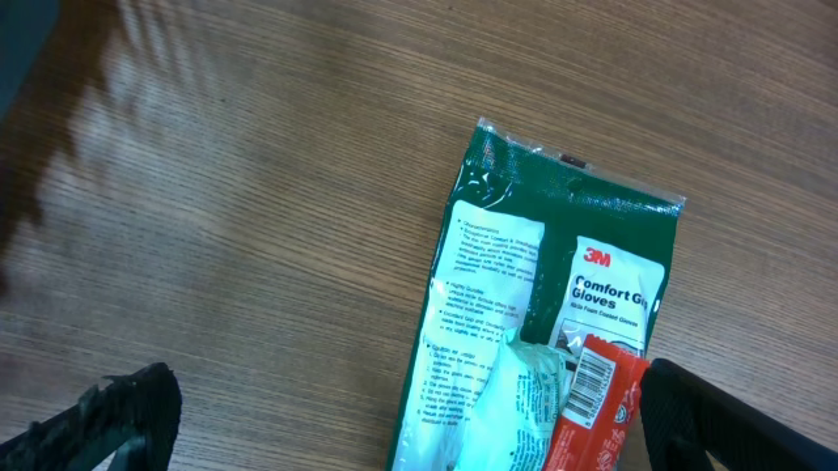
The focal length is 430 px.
### Which way should the gripper drift, left or right, to steer clear of the red tube-like pack?
left

### Which direction, left or right, would the red tube-like pack travel in this view if relocated to the gripper's other side?
left

### After applying np.flipud to the image, which would appear lower, the red tube-like pack or the green packet seen at (554, 257)?
the green packet

